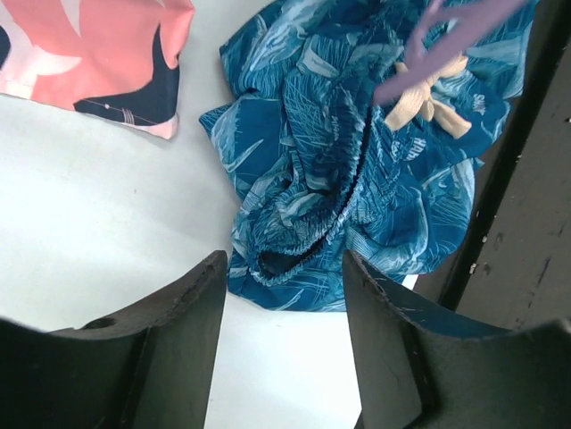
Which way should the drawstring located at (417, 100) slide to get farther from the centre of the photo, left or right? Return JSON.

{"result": "right"}

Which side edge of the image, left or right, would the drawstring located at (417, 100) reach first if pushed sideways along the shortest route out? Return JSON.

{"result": "right"}

